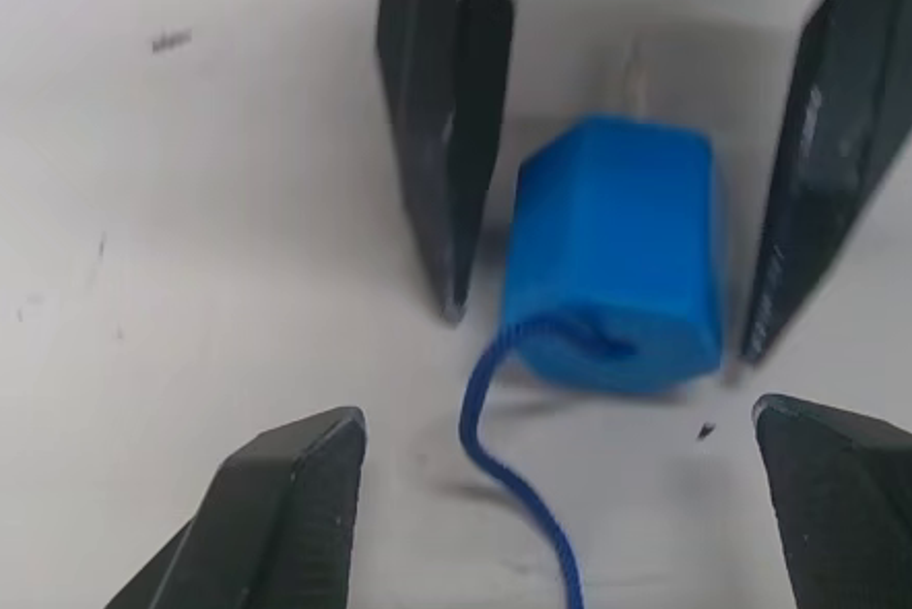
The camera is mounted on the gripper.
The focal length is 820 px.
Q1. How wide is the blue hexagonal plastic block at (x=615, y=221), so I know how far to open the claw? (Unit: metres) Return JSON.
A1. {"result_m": 0.028}

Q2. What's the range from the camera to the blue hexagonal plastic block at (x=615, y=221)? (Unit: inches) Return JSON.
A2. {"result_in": 4.2}

